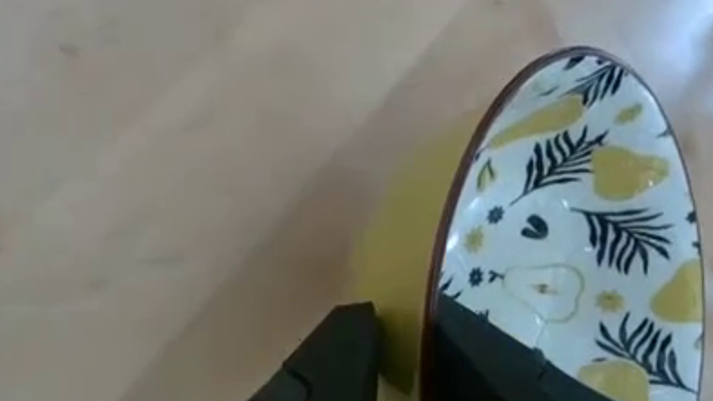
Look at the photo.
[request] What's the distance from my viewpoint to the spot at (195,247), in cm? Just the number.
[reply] 14.5
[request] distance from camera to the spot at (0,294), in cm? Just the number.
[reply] 11.7
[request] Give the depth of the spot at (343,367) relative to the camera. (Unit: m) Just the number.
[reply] 0.074
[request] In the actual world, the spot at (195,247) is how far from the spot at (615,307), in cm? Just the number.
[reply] 12.0
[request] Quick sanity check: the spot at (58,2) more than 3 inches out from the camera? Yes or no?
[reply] Yes
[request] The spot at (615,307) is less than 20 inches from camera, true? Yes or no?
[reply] Yes
